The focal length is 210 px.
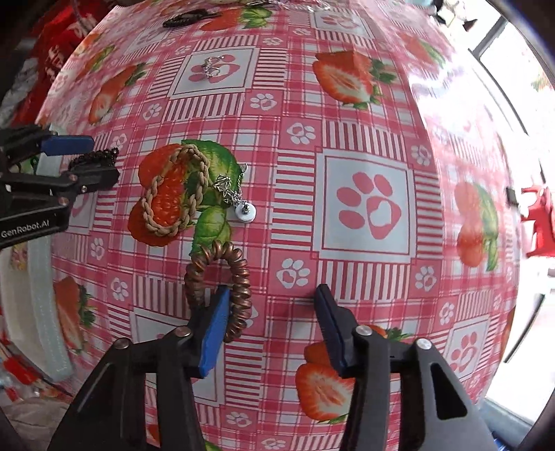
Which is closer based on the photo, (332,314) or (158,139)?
(332,314)

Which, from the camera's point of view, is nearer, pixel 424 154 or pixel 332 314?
pixel 332 314

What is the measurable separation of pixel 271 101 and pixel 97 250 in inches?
7.21

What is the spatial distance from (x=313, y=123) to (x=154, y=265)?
15.0 centimetres

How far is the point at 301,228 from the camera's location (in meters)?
0.130

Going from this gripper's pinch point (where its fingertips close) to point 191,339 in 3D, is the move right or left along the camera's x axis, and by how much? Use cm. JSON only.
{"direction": "left", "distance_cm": 3.2}

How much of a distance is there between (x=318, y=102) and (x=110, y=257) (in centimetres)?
20.1

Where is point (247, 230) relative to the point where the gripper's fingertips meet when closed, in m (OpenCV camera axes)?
(-0.016, -0.041, 0.001)

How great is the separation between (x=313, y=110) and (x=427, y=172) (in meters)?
0.101

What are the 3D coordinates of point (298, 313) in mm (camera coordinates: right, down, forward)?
(16, 47, 125)

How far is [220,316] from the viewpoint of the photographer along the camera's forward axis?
94 millimetres

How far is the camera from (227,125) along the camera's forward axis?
13.8cm

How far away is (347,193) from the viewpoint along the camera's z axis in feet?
0.426

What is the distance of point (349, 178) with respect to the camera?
131mm

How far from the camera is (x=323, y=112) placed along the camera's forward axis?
136 mm

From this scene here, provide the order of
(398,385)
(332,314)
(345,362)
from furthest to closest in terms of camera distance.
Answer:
(398,385)
(332,314)
(345,362)

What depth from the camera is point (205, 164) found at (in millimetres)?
129

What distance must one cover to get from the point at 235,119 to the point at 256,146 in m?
0.030

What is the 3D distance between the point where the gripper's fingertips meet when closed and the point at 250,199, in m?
0.062

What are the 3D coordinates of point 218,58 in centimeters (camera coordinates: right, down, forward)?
(-4.9, -16.4, 14.1)

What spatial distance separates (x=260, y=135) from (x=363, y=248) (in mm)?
102

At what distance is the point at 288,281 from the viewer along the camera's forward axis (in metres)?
0.127

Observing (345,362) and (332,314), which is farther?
(332,314)

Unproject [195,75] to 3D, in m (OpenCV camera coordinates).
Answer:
(-0.070, -0.148, 0.144)

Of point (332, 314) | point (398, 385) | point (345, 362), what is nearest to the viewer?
point (345, 362)

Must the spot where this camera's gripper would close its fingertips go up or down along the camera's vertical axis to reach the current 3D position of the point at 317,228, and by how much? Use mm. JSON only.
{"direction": "up", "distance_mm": 41}

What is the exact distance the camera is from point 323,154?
0.438ft
